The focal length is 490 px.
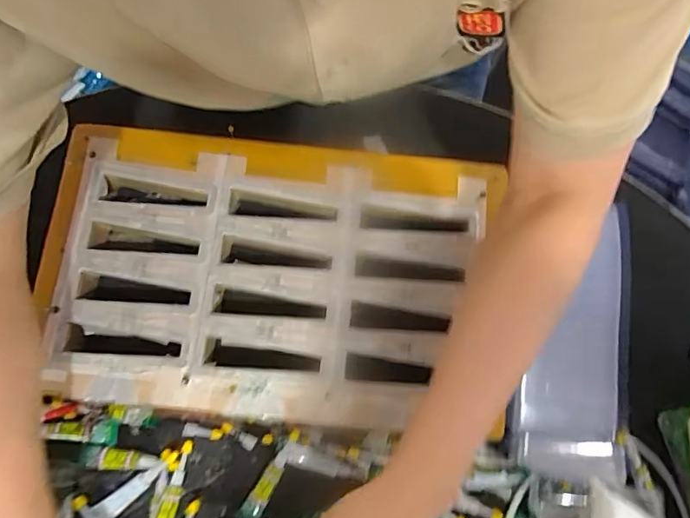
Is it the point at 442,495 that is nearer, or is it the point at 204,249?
the point at 442,495

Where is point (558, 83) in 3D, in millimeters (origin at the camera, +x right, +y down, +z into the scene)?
(109, -90, 243)

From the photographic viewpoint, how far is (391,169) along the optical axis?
41.9 centimetres

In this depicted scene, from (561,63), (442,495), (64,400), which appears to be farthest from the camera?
(64,400)

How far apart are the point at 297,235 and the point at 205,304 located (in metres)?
0.092

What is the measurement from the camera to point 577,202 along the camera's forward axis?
27.6 centimetres

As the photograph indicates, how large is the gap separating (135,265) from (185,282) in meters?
0.044

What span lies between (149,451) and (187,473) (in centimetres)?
3.6

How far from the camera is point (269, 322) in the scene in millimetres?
393

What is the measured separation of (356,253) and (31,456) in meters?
0.260

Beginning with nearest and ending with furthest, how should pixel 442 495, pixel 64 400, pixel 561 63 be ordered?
1. pixel 561 63
2. pixel 442 495
3. pixel 64 400

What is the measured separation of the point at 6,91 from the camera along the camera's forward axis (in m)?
0.242

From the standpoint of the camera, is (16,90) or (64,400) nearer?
(16,90)

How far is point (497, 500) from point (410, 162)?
0.290 meters

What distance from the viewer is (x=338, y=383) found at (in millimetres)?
385

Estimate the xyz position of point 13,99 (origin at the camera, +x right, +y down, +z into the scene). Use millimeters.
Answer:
(-170, -82, 247)

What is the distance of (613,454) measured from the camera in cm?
39.1

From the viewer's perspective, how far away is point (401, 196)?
41.6 cm

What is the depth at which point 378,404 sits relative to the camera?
38.6cm

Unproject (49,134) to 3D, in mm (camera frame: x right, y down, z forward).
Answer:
(-175, -74, 287)

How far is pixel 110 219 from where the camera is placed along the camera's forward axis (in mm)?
410

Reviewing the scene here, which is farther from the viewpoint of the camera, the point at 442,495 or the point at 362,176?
the point at 362,176

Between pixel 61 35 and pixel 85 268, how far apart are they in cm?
21.5
